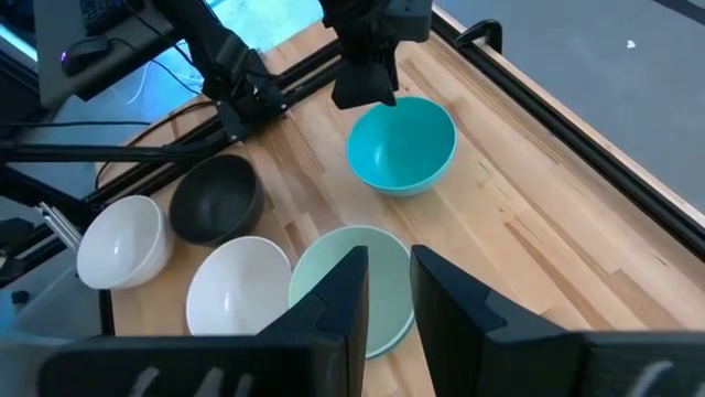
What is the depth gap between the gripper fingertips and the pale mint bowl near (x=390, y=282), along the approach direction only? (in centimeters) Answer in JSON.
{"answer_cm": 28.1}
